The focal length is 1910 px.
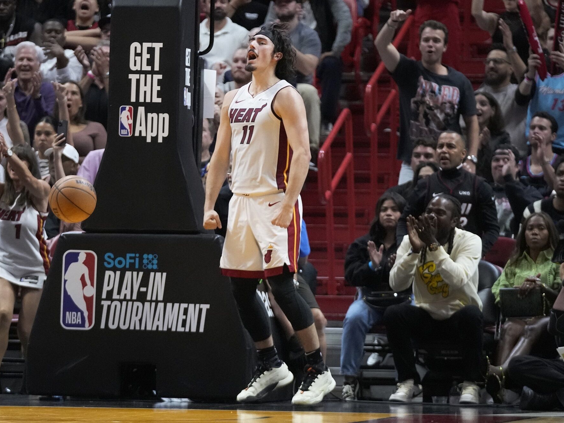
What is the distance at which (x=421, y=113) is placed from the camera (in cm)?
1882

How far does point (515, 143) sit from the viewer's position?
65.4 feet

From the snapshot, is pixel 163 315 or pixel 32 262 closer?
pixel 163 315

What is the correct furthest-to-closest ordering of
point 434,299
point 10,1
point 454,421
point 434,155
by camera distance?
point 10,1
point 434,155
point 434,299
point 454,421

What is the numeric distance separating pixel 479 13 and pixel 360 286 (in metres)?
6.53

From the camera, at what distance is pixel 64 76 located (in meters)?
22.1

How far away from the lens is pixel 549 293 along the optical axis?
46.1 feet

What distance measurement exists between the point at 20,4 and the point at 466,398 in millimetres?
13618

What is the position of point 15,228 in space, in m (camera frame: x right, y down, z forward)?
(-2.21, 0.14, 15.79)

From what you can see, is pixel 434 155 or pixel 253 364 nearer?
pixel 253 364

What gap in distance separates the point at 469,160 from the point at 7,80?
4.89m

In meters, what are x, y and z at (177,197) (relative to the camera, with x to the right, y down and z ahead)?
(-0.68, -0.09, 12.46)

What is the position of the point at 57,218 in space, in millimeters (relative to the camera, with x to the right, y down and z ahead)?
(-2106, 65, 17867)

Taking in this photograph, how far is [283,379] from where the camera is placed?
38.4 feet

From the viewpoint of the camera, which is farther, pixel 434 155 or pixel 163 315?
pixel 434 155

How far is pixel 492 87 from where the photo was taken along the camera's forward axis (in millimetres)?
20462

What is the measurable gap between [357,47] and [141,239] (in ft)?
37.7

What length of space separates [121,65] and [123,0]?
45 centimetres

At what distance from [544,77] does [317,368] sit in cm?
856

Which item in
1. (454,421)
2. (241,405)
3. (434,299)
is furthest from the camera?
(434,299)

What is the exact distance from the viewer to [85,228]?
12.8 m

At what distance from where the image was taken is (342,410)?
451 inches

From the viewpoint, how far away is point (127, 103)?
12699mm
